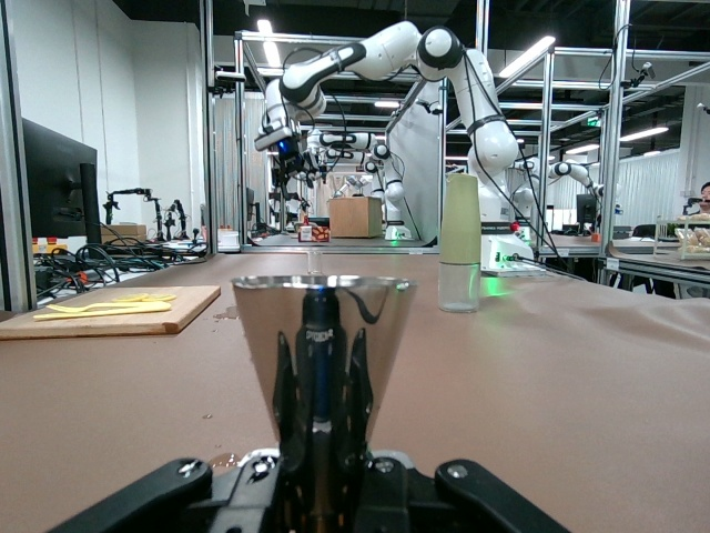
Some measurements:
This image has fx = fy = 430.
Query: What distance is the spot at 27,474 from the camera at (cm)?
Result: 26.4 cm.
Query: How far off is the spot at 27,474 from the metal cup @ 323,334 (cm)?
Result: 28.3 cm.
Query: Find the distance between the spot at 438,492 and the camera. Give it in cm.
Result: 10.6 cm.
Query: Is the spot at 478,120 at less than 210 cm from the camera? True or false?
Result: True.
Query: How much further away from here is the spot at 558,354 than the metal cup @ 323,334 (cm)?
Result: 40.9 cm.
